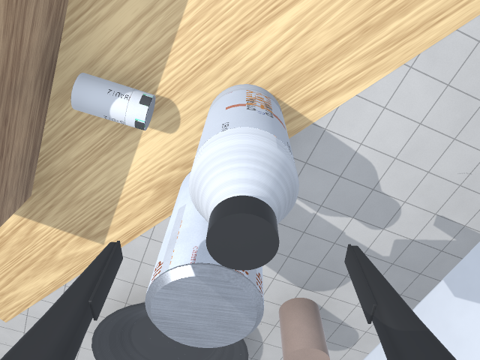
the battery along-axis offset from the gripper tips:
0.115 m
the can at (200, 286) side relative to gripper (left/right):
left
required lateral move for the plate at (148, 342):
left
claw alignment to the cylinder at (302, 331):
right by 0.060 m and down by 0.182 m
required end effector move to reach the bottle:
right by 0.004 m, up by 0.023 m and forward by 0.022 m
forward reach from fingertips to the cylinder at (302, 331):
0.102 m
hand-frame displacement to point (201, 105):
left by 0.026 m, up by 0.020 m and forward by 0.139 m
